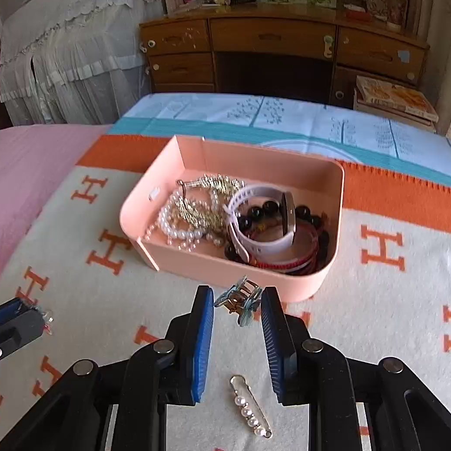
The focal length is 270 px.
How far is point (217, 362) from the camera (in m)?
0.183
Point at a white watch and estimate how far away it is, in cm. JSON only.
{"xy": [263, 219], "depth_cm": 25.0}
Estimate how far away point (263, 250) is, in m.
0.202
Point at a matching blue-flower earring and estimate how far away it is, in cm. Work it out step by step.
Pixel: (239, 303)
Endpoints: (231, 313), (255, 283)
Apparent span = √((255 − 231)² + (313 − 283)²) = 38 px
Physical span ≈ 1.9 cm
Distance = focal length × physical span / apparent span = 270 × 1.9 / 38 = 13.5 cm
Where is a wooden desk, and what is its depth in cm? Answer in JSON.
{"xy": [280, 51], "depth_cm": 84.4}
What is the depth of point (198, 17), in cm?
80.9
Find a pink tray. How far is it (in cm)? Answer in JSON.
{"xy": [180, 263], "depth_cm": 20.6}
